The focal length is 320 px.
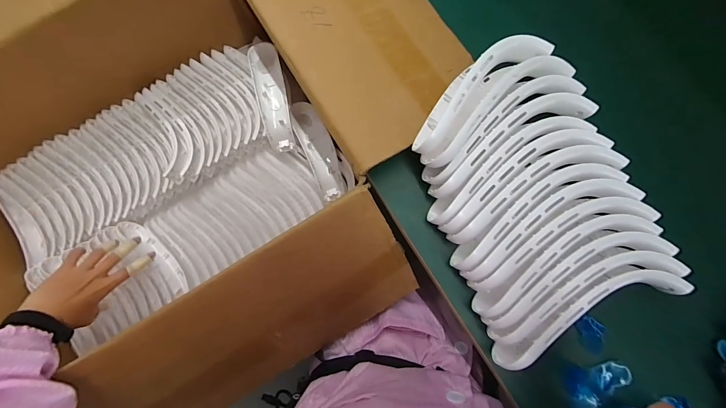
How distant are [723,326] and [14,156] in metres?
1.054

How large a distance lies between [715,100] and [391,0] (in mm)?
737

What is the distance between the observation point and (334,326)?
1.520ft

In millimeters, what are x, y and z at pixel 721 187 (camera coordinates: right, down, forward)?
(549, -26, 490)

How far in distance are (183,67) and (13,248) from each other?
1.404 feet

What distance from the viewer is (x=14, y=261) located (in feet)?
1.792

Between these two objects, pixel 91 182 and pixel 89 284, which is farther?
pixel 91 182

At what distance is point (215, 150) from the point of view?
1.879 ft

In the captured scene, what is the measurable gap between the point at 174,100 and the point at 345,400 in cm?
56.1

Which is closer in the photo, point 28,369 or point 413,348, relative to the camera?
point 28,369

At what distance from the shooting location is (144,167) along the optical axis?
0.576m

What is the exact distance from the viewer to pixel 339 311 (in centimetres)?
45.5

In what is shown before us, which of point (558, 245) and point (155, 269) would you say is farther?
point (155, 269)

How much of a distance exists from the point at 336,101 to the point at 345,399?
1.028ft

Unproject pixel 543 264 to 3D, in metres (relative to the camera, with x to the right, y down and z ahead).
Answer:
(0.182, 0.061, 0.323)

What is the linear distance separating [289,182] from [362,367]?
33.2 cm

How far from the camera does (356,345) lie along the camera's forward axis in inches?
18.53

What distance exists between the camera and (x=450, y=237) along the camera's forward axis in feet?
1.165

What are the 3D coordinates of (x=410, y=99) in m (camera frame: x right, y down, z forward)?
(0.056, -0.124, 0.377)

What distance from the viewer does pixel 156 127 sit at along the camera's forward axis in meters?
0.573

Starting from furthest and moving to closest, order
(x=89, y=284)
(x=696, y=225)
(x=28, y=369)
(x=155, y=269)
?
(x=696, y=225), (x=155, y=269), (x=89, y=284), (x=28, y=369)

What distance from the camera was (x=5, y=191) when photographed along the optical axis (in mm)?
574

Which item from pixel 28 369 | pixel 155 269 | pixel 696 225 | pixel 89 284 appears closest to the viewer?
pixel 28 369
